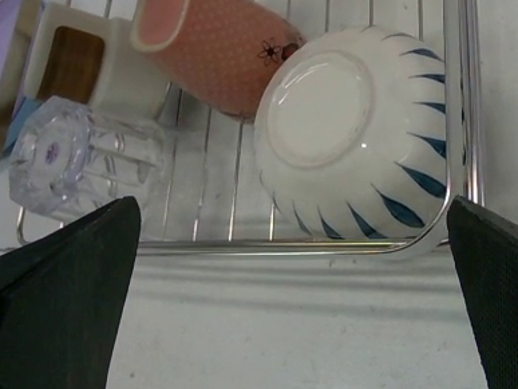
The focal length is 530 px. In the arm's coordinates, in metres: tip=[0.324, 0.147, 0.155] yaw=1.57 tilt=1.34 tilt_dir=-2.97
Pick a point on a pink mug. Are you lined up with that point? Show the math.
Pink mug: pixel (217, 42)
Where the gripper would land if it went straight down: (461, 267)
Gap right in the image ≈ -0.075 m
Gap up in the image ≈ 0.103 m
Image right, in the arm's axes = (cos(yaw), sin(yaw)) = (cos(1.57), sin(1.57)) = (0.001, 1.000)
Image up, in the arm's axes = (-sin(yaw), cos(yaw)) = (-1.000, 0.001)
Move = gap right × image right + gap up × image up = -0.075 × (0.001, 1.000) + 0.103 × (-1.000, 0.001) = (-0.103, -0.075) m
Goal = tip + move = (0.324, 0.147) + (-0.103, -0.075) = (0.221, 0.072) m
Length of the move = √((-0.103)² + (-0.075)²) = 0.127 m
Lined up (within 0.02 m)? 0.127 ≥ 0.02, so no
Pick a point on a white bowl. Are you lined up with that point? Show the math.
White bowl: pixel (351, 146)
Where the gripper would land if it went straight down: (461, 267)
Gap right in the image ≈ -0.014 m
Gap up in the image ≈ 0.039 m
Image right, in the arm's axes = (cos(yaw), sin(yaw)) = (cos(1.57), sin(1.57)) = (0.001, 1.000)
Image up, in the arm's axes = (-sin(yaw), cos(yaw)) = (-1.000, 0.001)
Move = gap right × image right + gap up × image up = -0.014 × (0.001, 1.000) + 0.039 × (-1.000, 0.001) = (-0.039, -0.014) m
Goal = tip + move = (0.324, 0.147) + (-0.039, -0.014) = (0.285, 0.133) m
Length of the move = √((-0.039)² + (-0.014)²) = 0.041 m
Lined up (within 0.02 m)? 0.041 ≥ 0.02, so no
